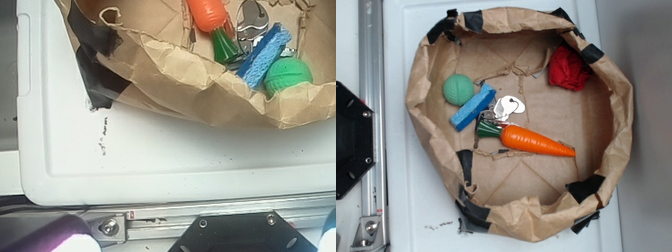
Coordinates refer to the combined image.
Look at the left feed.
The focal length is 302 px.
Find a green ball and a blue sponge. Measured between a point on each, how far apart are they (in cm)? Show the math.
Green ball: at (288, 74), depth ≈ 24.6 cm
Blue sponge: at (265, 55), depth ≈ 25.4 cm
Difference in the image plane ≈ 2.4 cm
Depth difference = 25.4 − 24.6 = 0.8 cm
Straight-line distance = √(difference in the image plane² + depth difference²) = √(2.4² + 0.8²) = 2.5 cm
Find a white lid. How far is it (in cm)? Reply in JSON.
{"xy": [224, 155], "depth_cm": 29.9}
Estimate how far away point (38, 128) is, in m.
0.302
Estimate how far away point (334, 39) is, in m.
0.279
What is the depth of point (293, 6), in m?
0.281
